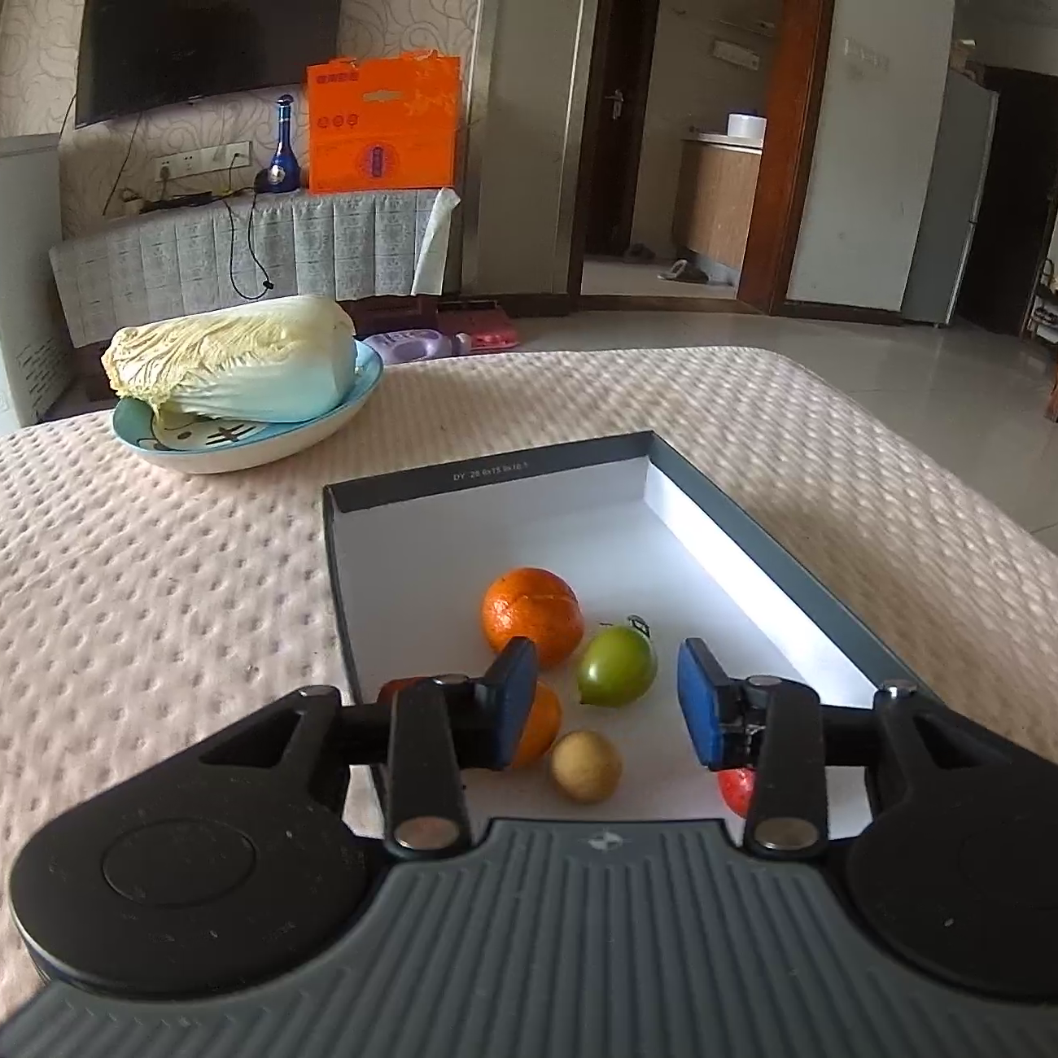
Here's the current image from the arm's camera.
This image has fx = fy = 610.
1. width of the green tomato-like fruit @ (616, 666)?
~3.0cm
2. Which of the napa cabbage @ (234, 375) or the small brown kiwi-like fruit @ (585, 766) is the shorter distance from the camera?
The small brown kiwi-like fruit
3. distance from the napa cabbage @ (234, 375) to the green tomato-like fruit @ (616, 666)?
~29.8cm
